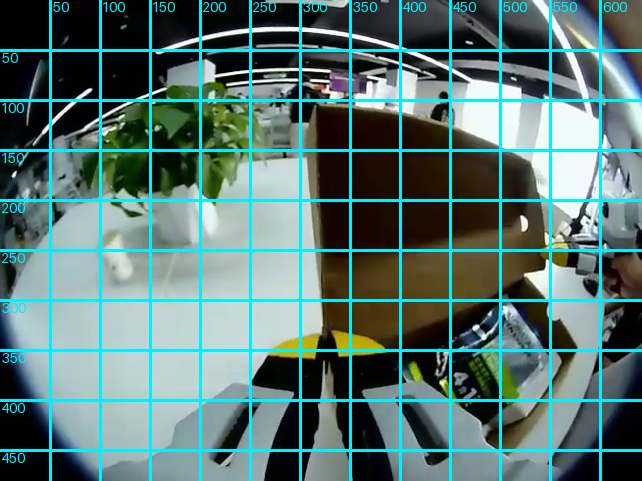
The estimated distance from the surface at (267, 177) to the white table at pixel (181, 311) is 0.537 meters.
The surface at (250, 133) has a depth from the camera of 0.369 meters.
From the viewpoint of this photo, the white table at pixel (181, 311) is 0.240 meters away.
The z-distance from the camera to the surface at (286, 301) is 0.281 meters.
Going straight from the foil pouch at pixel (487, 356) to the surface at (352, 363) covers 0.189 meters.
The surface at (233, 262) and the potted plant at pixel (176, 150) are 0.208 meters apart.
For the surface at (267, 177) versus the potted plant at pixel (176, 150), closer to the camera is the potted plant at pixel (176, 150).
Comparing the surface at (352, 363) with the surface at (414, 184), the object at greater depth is the surface at (414, 184).
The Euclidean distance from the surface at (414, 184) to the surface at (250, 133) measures 0.355 meters.
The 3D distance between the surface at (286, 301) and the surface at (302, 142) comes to 2.587 meters.
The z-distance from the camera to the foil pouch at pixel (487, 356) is 0.151 meters.
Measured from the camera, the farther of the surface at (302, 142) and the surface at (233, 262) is the surface at (302, 142).
